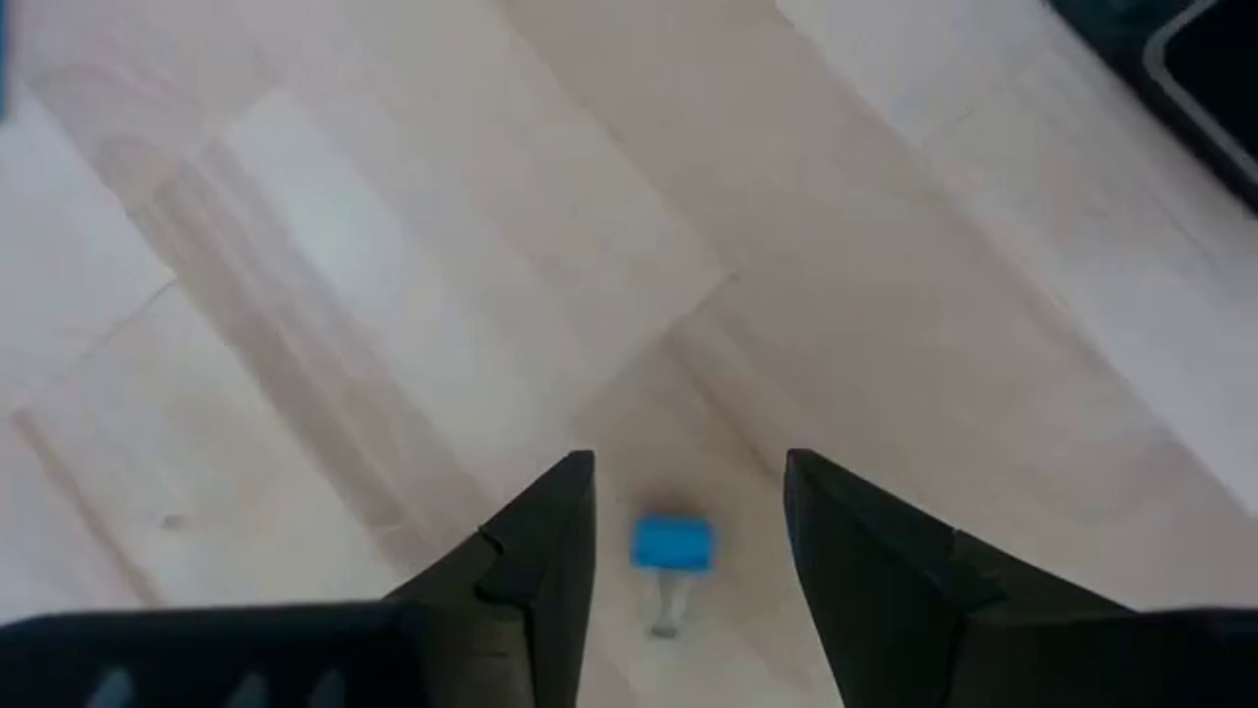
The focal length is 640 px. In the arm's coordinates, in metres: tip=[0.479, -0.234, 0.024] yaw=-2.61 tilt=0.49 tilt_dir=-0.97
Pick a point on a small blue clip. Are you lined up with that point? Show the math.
Small blue clip: pixel (671, 545)
Going straight down, the gripper lands at: (688, 468)
Error right in the image ≈ -0.004 m
Error up in the image ≈ -0.014 m
Image right, in the arm's axes = (cos(yaw), sin(yaw)) = (cos(-2.61), sin(-2.61)) = (-0.862, -0.507)
Image up, in the arm's axes = (-sin(yaw), cos(yaw)) = (0.507, -0.862)
Move = error right × image right + error up × image up = -0.004 × (-0.862, -0.507) + (-0.014) × (0.507, -0.862) = (-0.004, 0.014) m
New position = tip + move = (0.479, -0.234) + (-0.004, 0.014) = (0.475, -0.220) m
Distance to move = √((-0.004)² + 0.014²) = 0.015 m
Lined up (within 0.02 m)? 0.015 < 0.02, so yes
